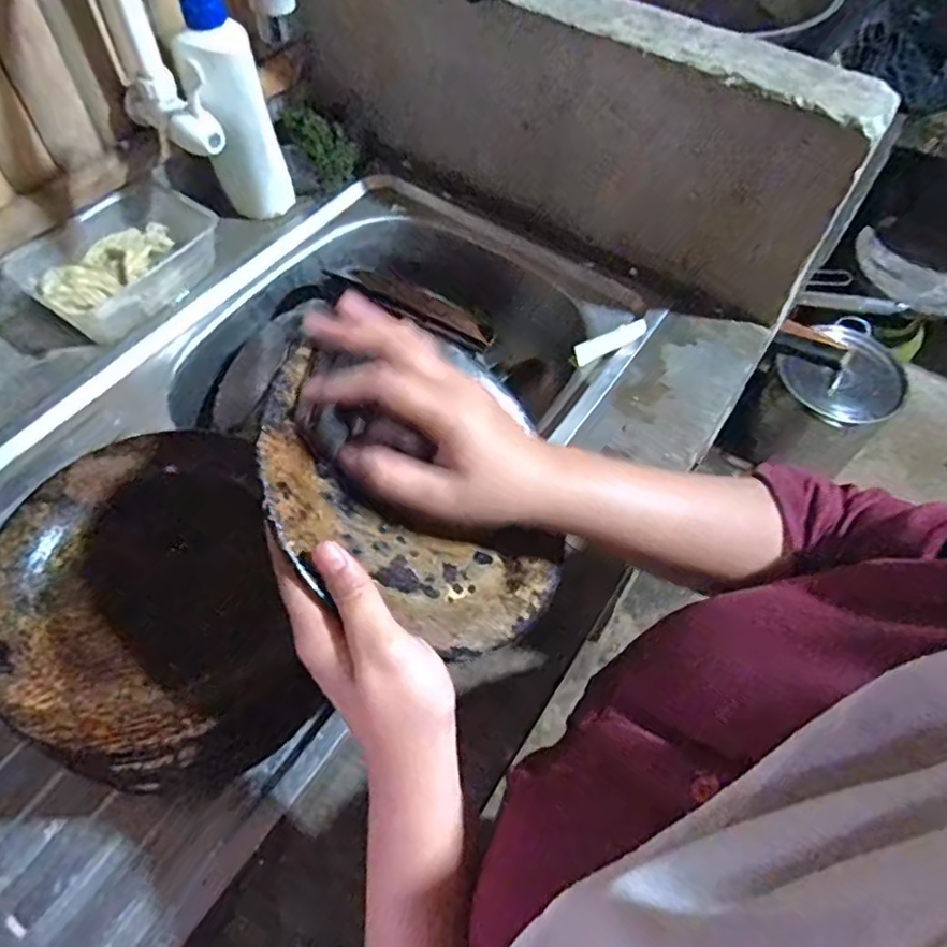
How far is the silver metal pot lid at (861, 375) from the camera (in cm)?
145.6
